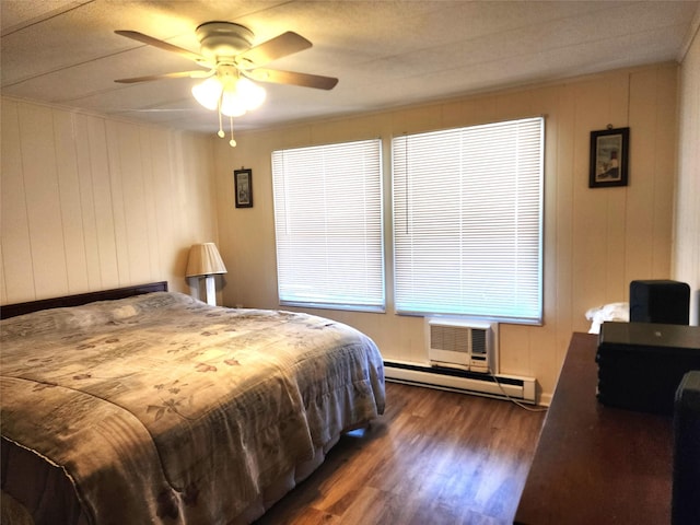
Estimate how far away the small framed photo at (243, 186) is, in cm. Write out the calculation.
Opposite edges: (242, 168), (244, 208)
True size: about 40.4 cm
Size in the image = sqrt((244 - 242)^2 + (208 - 168)^2) = 40 px
Focal length: about 430 px
Distance from the camera = focal length * true size / size in the image = 430 * 40.4 / 40 = 434.3 cm
